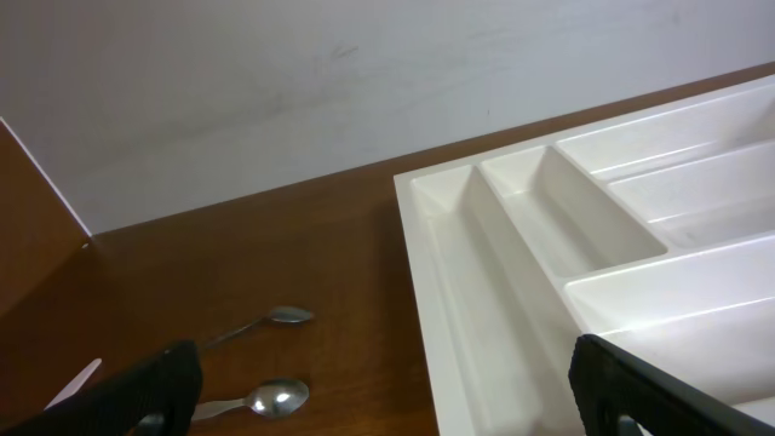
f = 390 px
Input: Is the claw currently positioned right of the white container located at [590, 230]? Answer yes or no.
Output: no
Input: Which side of the image would the white container located at [590, 230] move toward on its way to the spoon located at [279, 397], the left or the right?
Output: left
Input: Down or up — which way should the gripper shift in the frame to approach the spoon located at [279, 397]?
Output: down
Input: Is the white container located at [590, 230] down or up from the spoon located at [279, 397], going by the image?
Output: up
